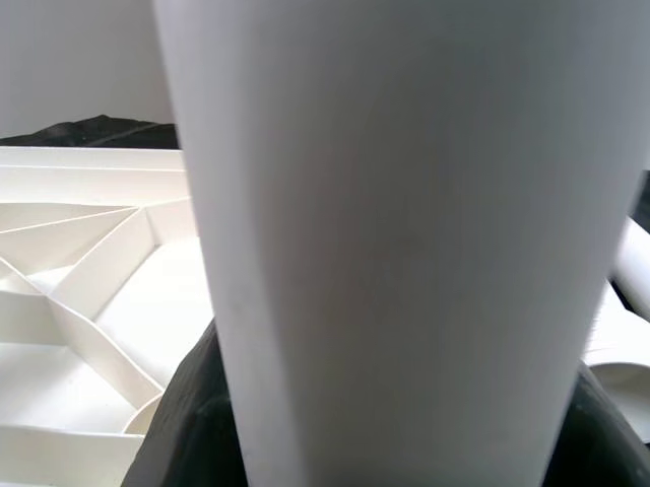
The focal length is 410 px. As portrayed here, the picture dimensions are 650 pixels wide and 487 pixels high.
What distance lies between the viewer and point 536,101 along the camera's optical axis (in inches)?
1.61

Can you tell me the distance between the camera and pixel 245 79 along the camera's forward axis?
44 mm

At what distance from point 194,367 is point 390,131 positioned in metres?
0.049

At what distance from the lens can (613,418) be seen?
2.46 inches

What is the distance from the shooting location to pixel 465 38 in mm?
38

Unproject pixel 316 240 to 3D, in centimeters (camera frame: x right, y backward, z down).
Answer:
(-0.1, -4.8, 0.0)

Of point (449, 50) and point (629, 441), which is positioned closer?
point (449, 50)

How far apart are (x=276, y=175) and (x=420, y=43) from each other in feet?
0.066

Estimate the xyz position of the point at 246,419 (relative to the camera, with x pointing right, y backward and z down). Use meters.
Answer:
(-0.012, -0.062, 0.027)

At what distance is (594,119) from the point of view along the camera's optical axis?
1.68 inches

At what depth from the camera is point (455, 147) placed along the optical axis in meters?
0.042

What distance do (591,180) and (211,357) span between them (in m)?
0.059

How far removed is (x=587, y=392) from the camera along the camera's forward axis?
0.064 meters

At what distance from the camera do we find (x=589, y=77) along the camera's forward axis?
41mm

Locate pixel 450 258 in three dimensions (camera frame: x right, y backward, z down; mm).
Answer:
(14, -47, 2)

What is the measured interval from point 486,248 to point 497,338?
0.013 m

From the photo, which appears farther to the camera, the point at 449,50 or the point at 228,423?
the point at 228,423

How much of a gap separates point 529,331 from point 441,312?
0.041 ft

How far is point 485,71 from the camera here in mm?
40
